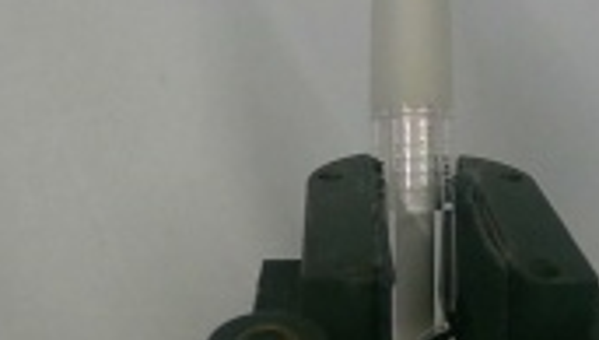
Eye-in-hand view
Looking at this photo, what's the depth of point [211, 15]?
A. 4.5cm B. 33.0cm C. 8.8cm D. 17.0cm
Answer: D. 17.0cm
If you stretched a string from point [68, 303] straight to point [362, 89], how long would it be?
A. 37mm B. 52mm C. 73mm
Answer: C. 73mm
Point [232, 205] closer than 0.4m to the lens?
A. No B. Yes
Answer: B. Yes
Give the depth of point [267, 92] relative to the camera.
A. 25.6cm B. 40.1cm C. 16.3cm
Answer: C. 16.3cm
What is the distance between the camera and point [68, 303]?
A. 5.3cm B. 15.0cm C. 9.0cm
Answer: B. 15.0cm
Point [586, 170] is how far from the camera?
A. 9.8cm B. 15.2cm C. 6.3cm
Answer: B. 15.2cm
